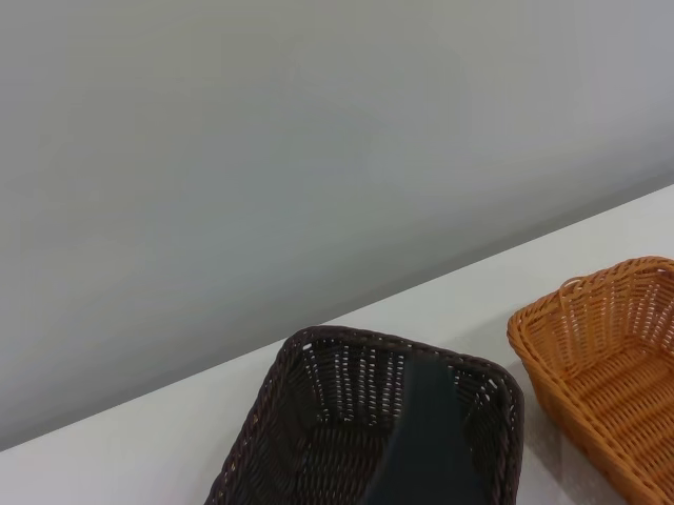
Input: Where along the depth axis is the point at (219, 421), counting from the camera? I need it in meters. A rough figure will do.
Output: 0.64 meters
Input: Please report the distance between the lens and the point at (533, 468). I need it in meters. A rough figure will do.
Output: 0.58 meters
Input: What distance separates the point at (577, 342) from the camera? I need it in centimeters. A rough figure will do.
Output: 64 centimeters
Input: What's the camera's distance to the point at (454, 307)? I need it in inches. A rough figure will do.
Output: 29 inches
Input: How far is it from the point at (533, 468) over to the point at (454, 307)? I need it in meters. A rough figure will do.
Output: 0.21 meters
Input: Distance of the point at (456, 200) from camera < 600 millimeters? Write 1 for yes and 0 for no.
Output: 0
